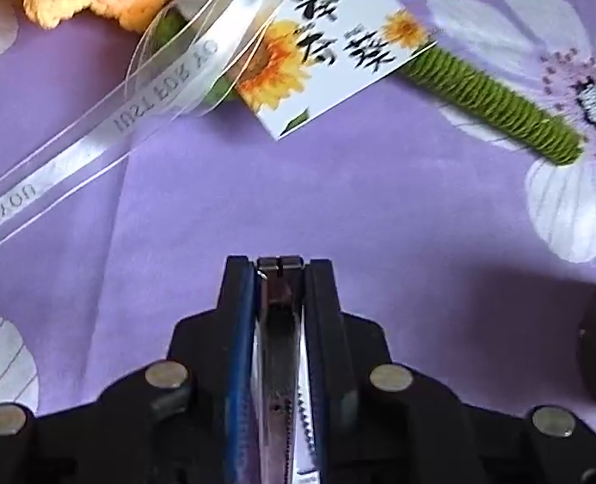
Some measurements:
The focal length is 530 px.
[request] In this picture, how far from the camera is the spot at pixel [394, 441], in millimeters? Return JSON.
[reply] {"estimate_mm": 77}
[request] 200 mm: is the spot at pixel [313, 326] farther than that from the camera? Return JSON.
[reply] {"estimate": false}
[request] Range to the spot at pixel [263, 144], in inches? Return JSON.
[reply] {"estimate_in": 9.9}
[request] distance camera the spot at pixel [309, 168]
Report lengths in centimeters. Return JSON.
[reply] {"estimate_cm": 25.1}
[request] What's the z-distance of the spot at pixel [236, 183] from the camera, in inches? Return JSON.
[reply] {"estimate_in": 9.5}
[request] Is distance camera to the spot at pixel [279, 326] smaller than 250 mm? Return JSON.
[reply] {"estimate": true}
